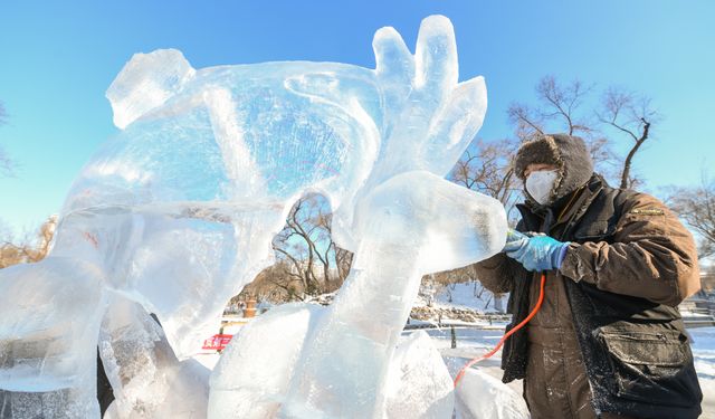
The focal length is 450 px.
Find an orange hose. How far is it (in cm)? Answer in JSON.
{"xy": [507, 333], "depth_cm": 152.4}
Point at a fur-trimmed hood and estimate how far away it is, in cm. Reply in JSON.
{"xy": [559, 158], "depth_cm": 171.6}
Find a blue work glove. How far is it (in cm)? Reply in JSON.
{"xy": [535, 250], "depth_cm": 147.2}
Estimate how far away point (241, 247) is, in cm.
98.2
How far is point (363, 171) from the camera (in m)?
1.014
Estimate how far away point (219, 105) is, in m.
0.986
